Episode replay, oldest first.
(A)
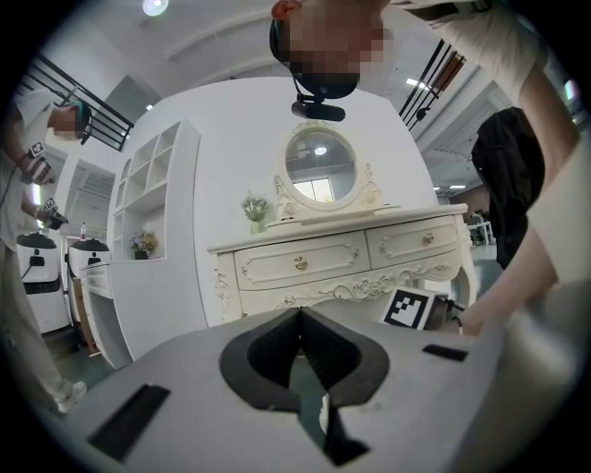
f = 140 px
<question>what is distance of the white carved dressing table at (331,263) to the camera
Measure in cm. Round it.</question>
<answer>Approximately 38 cm</answer>
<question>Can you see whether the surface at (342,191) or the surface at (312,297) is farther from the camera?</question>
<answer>The surface at (342,191)</answer>
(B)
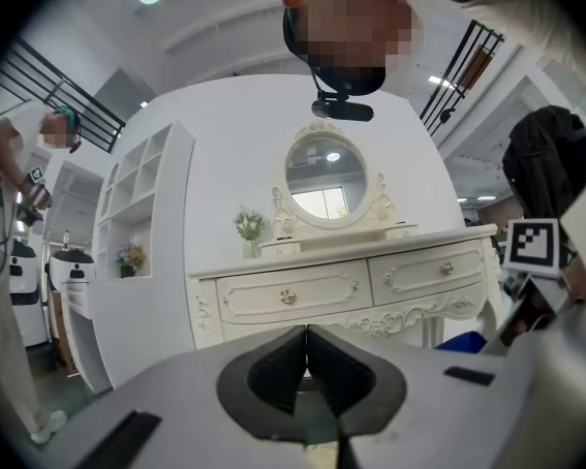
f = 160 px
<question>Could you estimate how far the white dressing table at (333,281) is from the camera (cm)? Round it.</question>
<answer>Approximately 35 cm</answer>
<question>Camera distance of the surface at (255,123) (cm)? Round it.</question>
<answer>Approximately 105 cm</answer>
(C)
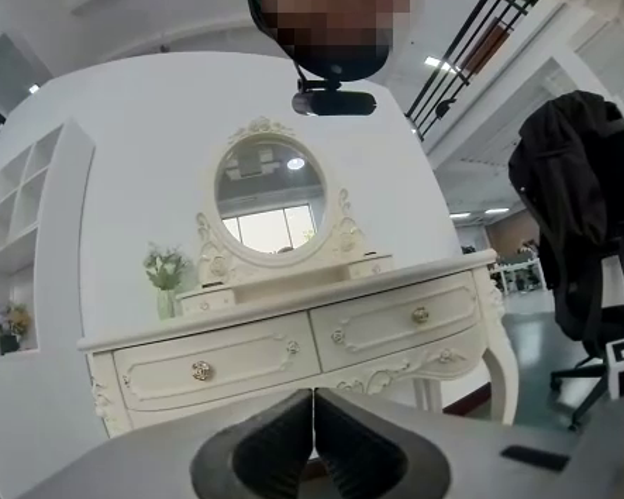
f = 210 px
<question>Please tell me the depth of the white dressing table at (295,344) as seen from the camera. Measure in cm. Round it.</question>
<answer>Approximately 35 cm</answer>
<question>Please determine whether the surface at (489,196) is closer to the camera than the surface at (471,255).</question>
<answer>No</answer>
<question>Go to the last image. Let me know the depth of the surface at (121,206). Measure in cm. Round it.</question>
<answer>Approximately 80 cm</answer>
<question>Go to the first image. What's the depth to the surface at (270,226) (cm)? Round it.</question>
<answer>Approximately 71 cm</answer>
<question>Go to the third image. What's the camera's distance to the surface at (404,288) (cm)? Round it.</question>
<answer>Approximately 39 cm</answer>
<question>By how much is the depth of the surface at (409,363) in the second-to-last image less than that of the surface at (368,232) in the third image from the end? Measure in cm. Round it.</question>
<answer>34 cm</answer>
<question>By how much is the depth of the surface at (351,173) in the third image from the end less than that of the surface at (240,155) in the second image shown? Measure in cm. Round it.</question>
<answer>17 cm</answer>
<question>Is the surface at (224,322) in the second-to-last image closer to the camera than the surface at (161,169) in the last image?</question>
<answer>Yes</answer>
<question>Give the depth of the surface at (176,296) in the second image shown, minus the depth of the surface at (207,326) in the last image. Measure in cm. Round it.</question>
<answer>48 cm</answer>
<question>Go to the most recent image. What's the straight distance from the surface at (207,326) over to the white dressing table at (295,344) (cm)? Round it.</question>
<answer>Approximately 16 cm</answer>
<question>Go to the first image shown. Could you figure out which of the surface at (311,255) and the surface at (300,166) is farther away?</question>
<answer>The surface at (300,166)</answer>
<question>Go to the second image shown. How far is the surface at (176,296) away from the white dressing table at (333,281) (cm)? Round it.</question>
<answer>Approximately 98 cm</answer>
